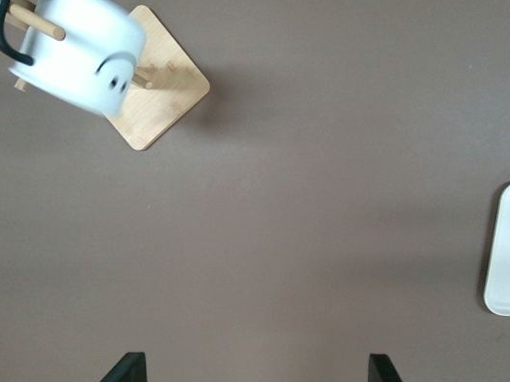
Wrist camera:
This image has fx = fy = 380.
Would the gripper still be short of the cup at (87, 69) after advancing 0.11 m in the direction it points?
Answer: Yep
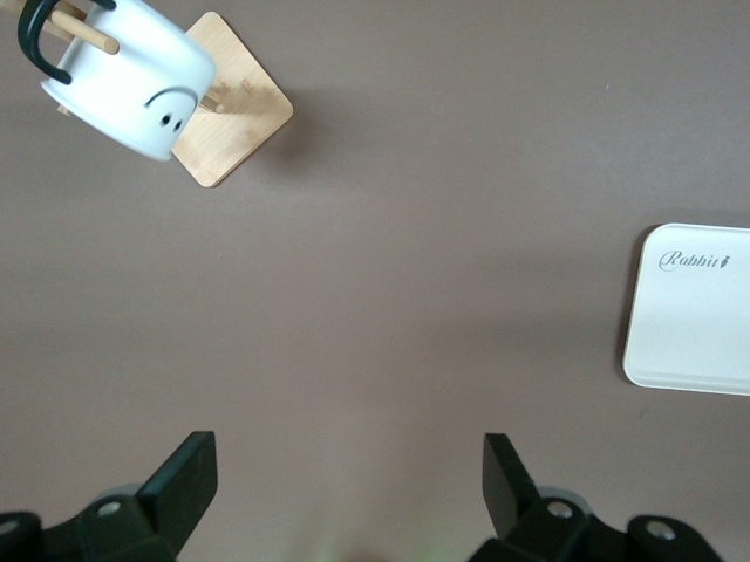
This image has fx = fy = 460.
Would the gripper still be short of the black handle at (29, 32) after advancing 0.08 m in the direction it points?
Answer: Yep
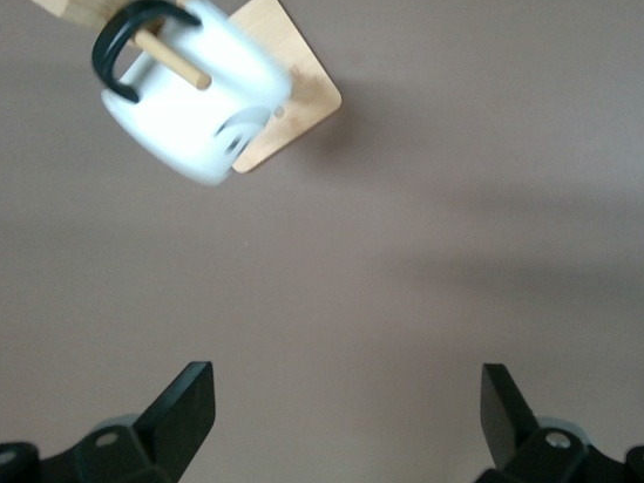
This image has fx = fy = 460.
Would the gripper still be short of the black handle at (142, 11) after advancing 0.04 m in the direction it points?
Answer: Yep
